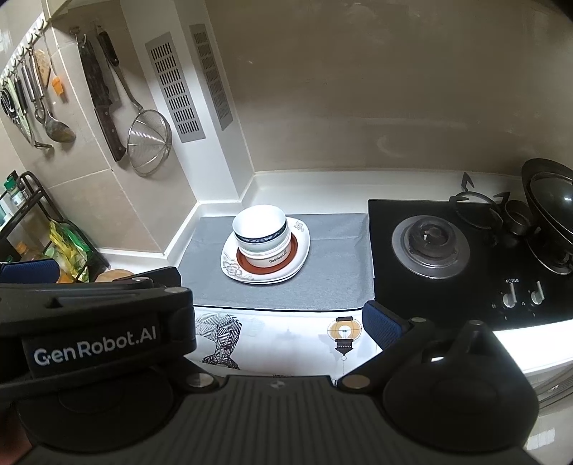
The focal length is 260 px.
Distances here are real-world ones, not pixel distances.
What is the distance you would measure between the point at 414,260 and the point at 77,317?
61.2cm

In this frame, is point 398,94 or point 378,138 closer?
point 398,94

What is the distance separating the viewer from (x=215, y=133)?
24.63 inches

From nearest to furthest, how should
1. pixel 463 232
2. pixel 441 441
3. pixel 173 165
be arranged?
pixel 441 441, pixel 463 232, pixel 173 165

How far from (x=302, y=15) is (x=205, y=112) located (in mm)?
351

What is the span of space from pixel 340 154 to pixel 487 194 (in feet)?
1.635

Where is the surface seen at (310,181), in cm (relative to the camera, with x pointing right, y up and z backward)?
(9.8, 18.2, -82.3)

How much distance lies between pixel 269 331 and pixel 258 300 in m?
0.083

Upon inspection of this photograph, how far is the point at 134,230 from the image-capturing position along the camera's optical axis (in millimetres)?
613

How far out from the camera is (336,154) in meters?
0.750

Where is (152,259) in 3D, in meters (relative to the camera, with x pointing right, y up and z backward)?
(-0.351, -0.055, -0.676)

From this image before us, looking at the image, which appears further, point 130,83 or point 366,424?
point 130,83

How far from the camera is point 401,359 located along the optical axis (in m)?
0.064

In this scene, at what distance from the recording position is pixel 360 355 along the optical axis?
0.433 m

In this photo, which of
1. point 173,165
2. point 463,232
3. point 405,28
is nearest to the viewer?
point 405,28

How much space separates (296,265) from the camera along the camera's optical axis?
0.590 metres

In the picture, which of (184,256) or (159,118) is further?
(184,256)

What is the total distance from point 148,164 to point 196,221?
265 mm

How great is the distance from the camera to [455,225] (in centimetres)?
59.4

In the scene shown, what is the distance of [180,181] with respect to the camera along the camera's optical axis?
0.714 m

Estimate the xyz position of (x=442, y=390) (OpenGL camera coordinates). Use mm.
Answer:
(39, -36, -47)

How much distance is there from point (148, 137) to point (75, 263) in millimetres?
467

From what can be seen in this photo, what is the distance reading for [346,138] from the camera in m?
0.706
